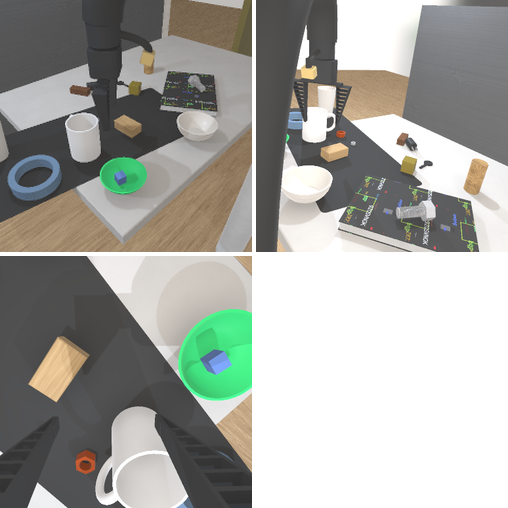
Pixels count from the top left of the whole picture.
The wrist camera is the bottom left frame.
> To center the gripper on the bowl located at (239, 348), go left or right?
right
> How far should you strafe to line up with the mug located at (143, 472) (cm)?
right 4.4
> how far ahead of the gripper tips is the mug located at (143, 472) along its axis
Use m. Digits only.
0.033
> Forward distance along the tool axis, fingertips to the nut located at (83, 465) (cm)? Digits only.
6.9
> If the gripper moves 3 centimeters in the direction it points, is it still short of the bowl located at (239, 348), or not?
Yes
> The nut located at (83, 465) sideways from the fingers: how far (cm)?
left 3.2
